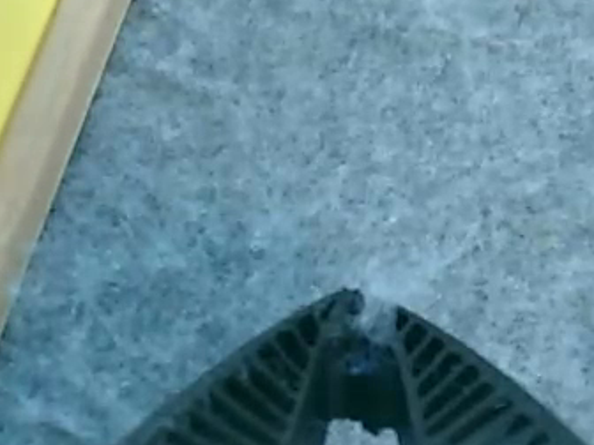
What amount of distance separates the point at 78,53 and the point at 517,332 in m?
0.101

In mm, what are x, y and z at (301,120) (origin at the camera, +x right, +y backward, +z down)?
(1, -165, -21)

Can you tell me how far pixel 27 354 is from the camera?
0.158m

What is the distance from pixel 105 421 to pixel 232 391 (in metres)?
0.054

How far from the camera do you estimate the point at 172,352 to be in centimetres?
15.6

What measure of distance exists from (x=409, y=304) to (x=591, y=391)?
0.038 meters

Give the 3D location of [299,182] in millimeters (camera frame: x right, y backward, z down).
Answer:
(1, -162, -8)

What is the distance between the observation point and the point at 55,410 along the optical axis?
15.5 cm

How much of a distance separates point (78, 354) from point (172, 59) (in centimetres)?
6.1

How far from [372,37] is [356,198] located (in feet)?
0.118

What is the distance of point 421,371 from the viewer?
110mm

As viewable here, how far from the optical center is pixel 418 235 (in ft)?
0.518

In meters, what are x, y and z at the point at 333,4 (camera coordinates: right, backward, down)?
(0.008, -0.171, -0.047)

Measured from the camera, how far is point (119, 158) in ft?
0.544

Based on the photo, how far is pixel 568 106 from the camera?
16.2 cm

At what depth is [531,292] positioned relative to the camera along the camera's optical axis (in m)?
0.154

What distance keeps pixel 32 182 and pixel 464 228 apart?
82 mm

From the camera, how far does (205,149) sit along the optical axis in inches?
6.50
